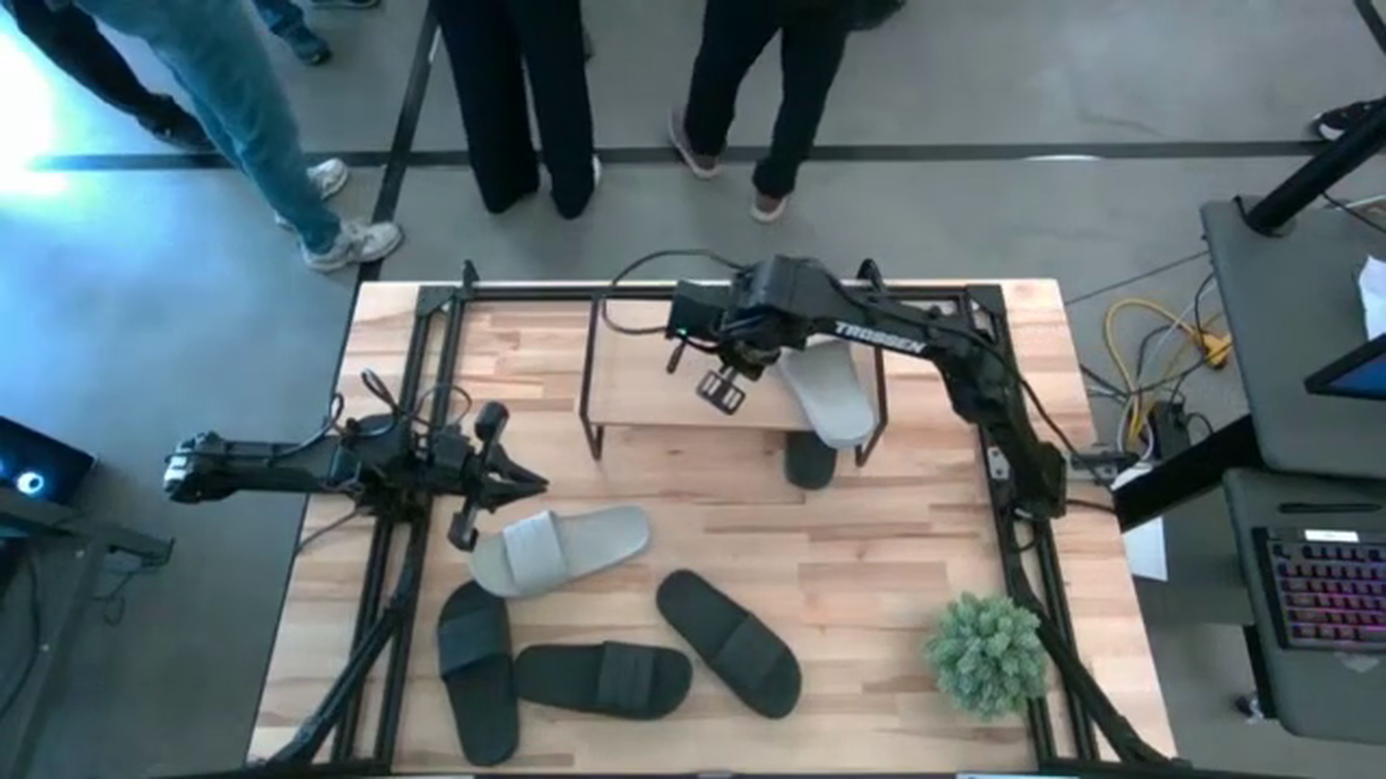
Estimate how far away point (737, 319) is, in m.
0.714
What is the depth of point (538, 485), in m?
0.881
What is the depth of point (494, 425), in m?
0.882
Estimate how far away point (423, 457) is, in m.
0.857
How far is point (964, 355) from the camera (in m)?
0.680
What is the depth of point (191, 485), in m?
0.879
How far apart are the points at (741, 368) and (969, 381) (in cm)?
26.6
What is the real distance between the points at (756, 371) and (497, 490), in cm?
35.4
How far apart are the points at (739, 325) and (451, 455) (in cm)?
37.4
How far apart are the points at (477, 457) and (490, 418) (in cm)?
5.2
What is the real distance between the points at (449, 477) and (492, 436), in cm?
9.5
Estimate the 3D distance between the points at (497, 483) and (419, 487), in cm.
10.0
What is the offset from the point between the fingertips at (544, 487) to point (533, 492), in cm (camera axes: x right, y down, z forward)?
-1.3, 0.5, -0.5
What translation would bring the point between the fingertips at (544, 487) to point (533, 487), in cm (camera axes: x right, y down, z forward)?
-1.2, -0.1, -0.9
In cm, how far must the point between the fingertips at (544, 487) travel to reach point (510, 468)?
5.0
